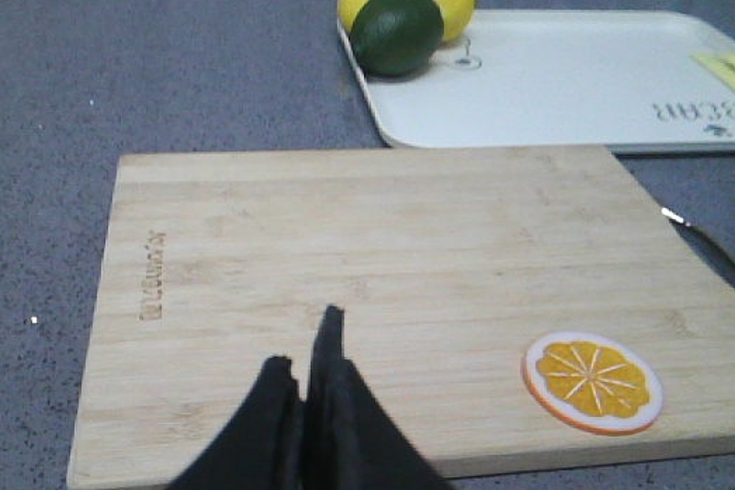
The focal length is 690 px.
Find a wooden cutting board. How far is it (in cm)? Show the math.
Pixel: (457, 254)
Opposite edges: (92, 333), (722, 283)
Size in the image = √((722 − 92)² + (333 − 283)²) = 632 px
Real size ≈ 32.3 cm
Distance from the camera = focal length × real size / size in the image = 690 × 32.3 / 632 = 35.3 cm
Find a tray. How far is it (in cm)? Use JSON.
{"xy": [613, 79], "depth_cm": 61.2}
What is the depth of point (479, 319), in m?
0.336
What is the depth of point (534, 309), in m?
0.344
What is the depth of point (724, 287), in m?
0.367
